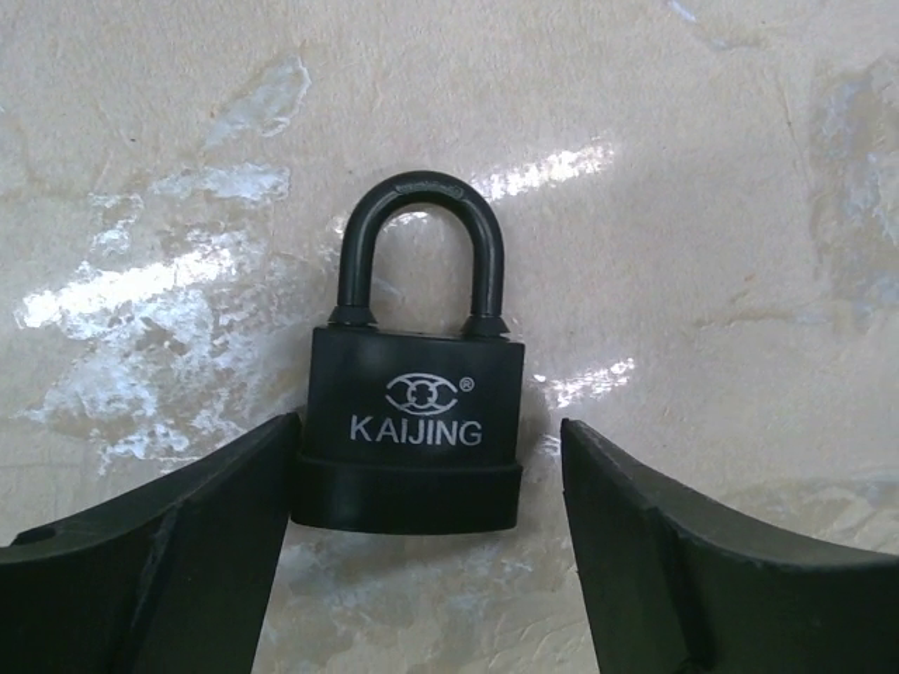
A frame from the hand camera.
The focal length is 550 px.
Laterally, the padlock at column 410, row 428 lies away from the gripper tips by 3 millimetres left.
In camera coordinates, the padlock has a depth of 130 millimetres.
